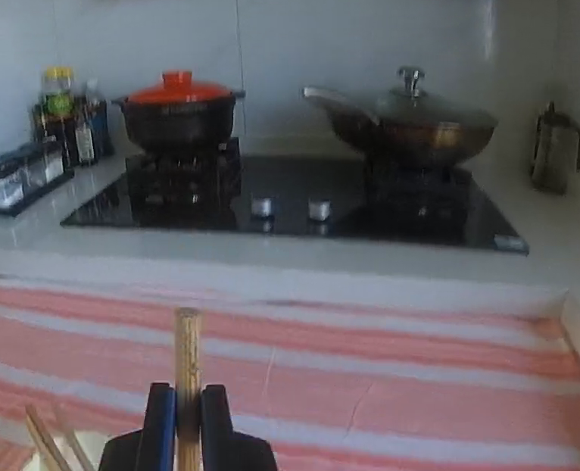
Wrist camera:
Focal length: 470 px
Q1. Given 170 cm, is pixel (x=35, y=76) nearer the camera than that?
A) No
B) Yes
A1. B) Yes

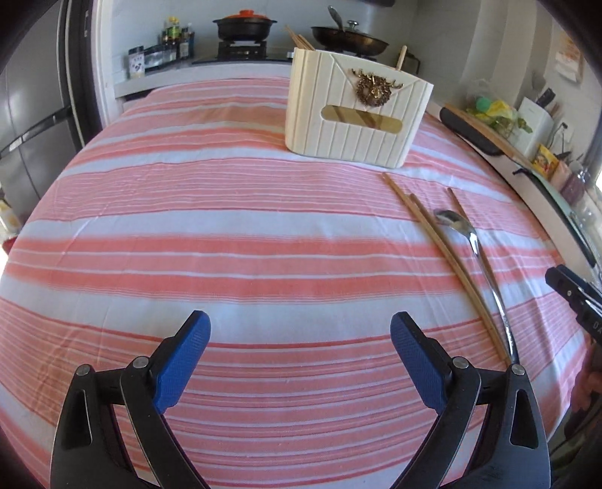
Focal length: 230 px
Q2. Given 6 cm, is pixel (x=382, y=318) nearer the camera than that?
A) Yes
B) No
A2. B) No

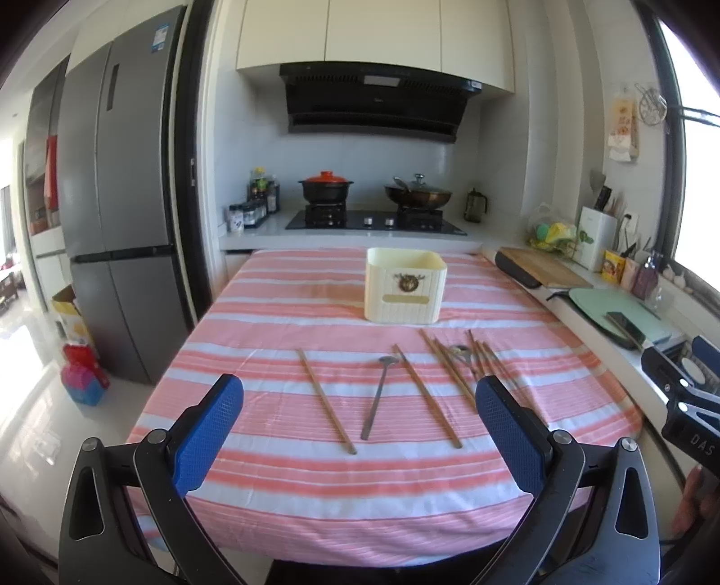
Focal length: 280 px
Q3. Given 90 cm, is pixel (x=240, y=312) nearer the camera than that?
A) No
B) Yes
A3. B) Yes

